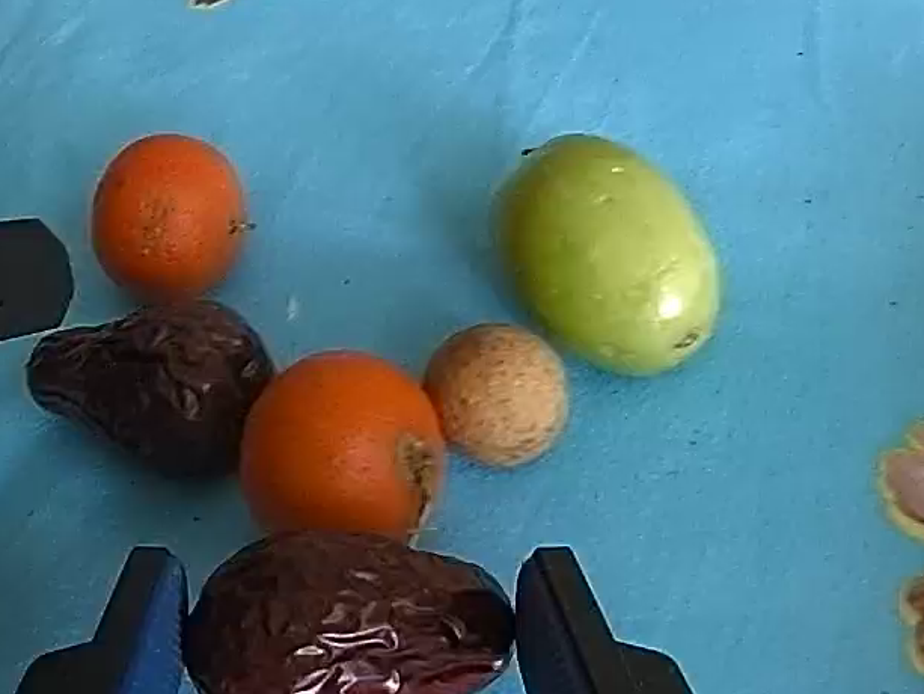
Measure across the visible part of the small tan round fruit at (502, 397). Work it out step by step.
True span ≈ 2.6 cm
Edges: (473, 326), (529, 462)
Span in pixels = sqrt((529 - 473)^2 + (462 - 326)^2) = 147 px
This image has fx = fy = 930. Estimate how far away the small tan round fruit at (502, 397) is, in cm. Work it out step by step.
Distance from the camera = focal length * true span / span in pixels = 930 * 2.6 / 147 = 16.4 cm
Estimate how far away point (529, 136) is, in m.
0.222
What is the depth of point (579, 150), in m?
0.171
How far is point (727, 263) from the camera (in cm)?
18.5
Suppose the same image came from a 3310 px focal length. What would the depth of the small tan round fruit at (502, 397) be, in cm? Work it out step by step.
Distance from the camera = focal length * true span / span in pixels = 3310 * 2.6 / 147 = 58.5 cm
